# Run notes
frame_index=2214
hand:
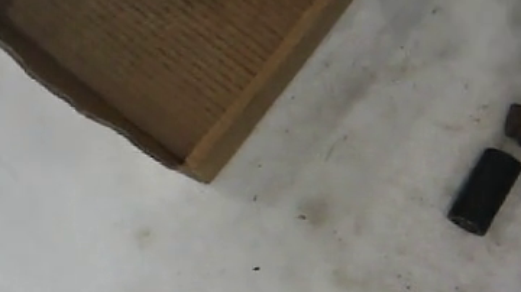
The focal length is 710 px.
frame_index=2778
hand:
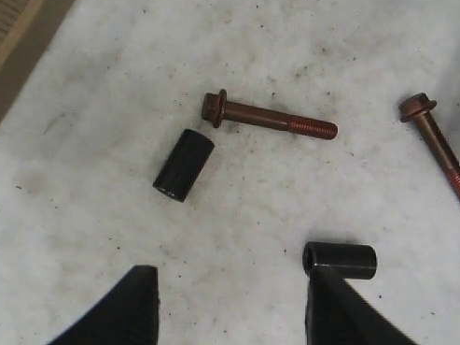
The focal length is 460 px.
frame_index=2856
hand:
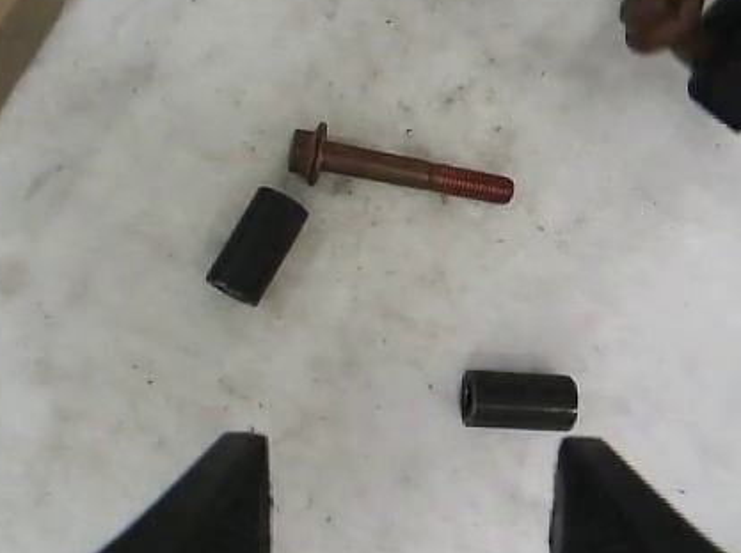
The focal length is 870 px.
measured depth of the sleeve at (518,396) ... 26.6 centimeters.
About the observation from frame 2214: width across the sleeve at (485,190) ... 1.8 centimeters.
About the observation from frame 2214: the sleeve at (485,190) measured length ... 3.6 centimeters.
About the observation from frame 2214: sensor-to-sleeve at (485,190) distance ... 29.4 centimeters.
